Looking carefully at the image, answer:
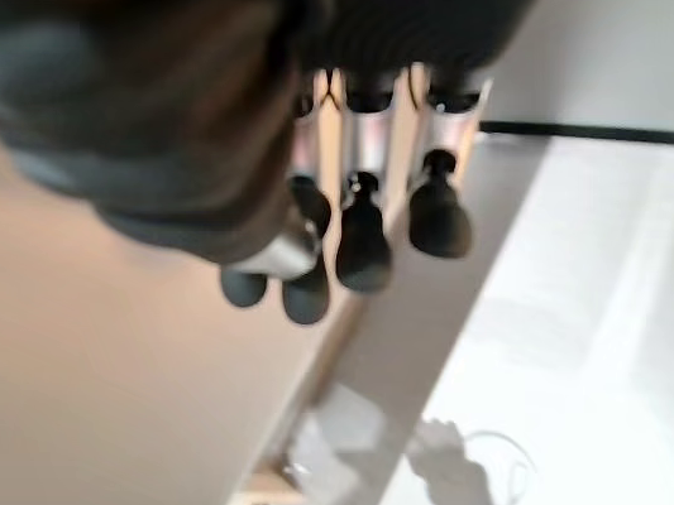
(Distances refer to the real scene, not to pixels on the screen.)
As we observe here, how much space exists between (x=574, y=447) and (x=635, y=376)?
0.159 m

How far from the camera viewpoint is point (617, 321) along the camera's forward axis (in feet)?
2.501

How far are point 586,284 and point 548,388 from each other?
0.733 ft

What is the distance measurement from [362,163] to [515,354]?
753 mm

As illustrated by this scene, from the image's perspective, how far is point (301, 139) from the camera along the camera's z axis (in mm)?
126

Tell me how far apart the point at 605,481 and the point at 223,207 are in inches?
31.57

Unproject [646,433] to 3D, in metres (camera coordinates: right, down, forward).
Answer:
(0.485, 0.287, 0.645)

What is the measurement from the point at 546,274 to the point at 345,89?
84.3cm

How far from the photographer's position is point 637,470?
620mm

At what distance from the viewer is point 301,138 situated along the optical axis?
0.126 meters

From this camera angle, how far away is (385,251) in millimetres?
143

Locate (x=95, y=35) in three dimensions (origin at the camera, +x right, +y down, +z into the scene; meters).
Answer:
(-0.022, -0.020, 0.038)

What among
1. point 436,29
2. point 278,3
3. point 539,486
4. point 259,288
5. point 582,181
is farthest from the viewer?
point 582,181

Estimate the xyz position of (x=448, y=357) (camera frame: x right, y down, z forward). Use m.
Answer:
(0.230, 0.220, 0.834)

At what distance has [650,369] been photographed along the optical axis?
0.697 metres

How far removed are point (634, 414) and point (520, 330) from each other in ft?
0.716

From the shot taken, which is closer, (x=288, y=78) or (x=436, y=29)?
(x=288, y=78)

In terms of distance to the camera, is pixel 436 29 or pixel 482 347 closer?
pixel 436 29

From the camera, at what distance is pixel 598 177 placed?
0.944 metres

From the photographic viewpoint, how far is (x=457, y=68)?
0.102 metres

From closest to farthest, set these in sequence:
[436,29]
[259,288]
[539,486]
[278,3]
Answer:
[278,3], [436,29], [259,288], [539,486]

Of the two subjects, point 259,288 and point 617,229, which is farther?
point 617,229

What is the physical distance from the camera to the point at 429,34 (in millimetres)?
86
